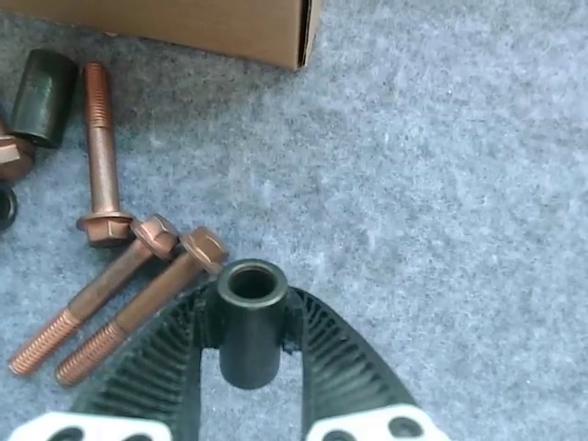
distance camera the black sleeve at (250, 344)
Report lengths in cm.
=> 11.1 centimeters.
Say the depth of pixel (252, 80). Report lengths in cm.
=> 17.3 centimeters.
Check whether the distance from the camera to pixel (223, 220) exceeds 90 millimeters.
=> Yes.
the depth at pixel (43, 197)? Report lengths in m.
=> 0.165 meters.
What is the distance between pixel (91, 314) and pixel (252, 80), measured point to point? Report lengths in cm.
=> 10.9 centimeters.
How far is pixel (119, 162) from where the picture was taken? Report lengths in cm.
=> 16.8 centimeters.
